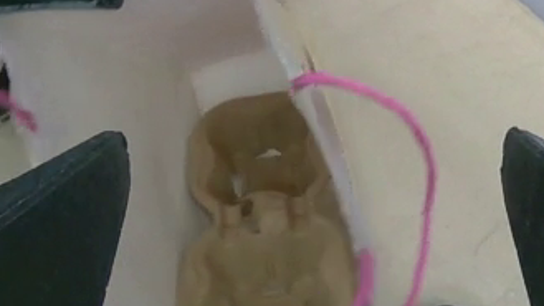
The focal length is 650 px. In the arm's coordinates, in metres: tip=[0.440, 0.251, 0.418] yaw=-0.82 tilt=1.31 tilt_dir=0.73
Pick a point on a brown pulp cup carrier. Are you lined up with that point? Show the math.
Brown pulp cup carrier: pixel (268, 280)
Where the gripper would land, going straight down: (273, 303)
Error right in the picture ≈ -0.006 m
Error up in the picture ≈ 0.005 m
Picture right, in the arm's axes = (cos(yaw), sin(yaw)) = (cos(-0.82), sin(-0.82)) = (0.682, -0.731)
Picture up, in the arm's axes = (-sin(yaw), cos(yaw)) = (0.731, 0.682)
Move = error right × picture right + error up × picture up = -0.006 × (0.682, -0.731) + 0.005 × (0.731, 0.682) = (0.000, 0.008) m
New position = tip + move = (0.440, 0.251) + (0.000, 0.008) = (0.440, 0.259) m
Length of the move = √(0.000² + 0.008²) = 0.008 m
Lined up (within 0.02 m)? 0.008 < 0.02, so yes
